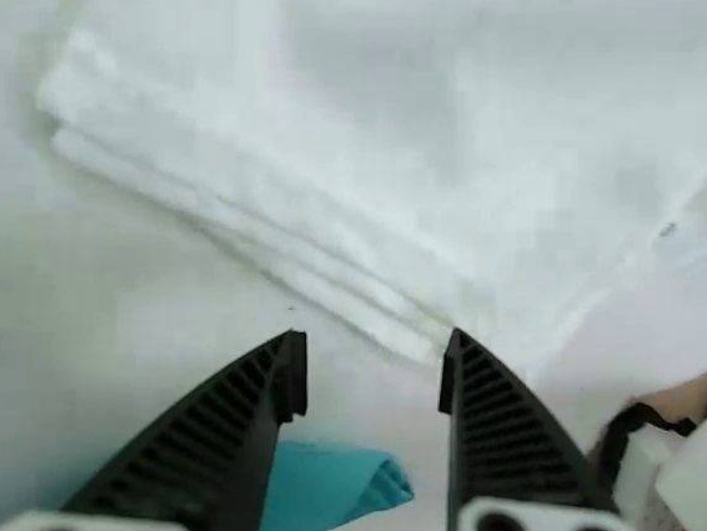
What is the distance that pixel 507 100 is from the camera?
0.158 metres

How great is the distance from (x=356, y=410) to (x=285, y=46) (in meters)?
0.126

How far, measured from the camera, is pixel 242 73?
140mm

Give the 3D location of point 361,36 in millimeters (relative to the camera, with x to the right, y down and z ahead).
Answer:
(2, -57, 141)

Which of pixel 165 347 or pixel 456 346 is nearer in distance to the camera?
pixel 456 346

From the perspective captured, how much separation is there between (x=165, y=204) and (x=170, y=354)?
5.2 cm

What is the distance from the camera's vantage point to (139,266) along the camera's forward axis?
0.528ft

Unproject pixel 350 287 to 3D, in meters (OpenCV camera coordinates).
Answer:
(-0.001, 0.007, 0.178)

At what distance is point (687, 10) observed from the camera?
15.3 cm

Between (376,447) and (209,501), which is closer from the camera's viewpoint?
(209,501)

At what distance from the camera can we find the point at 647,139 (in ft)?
0.565

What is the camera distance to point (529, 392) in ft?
0.346

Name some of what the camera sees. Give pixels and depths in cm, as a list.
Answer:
- teal cloth [325,490]: 20.0 cm

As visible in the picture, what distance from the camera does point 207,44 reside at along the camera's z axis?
0.135m

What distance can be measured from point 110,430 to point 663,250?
7.71 inches

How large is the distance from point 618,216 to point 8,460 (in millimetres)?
217

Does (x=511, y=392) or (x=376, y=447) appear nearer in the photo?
(x=511, y=392)

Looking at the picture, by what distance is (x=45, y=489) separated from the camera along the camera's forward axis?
0.196 m
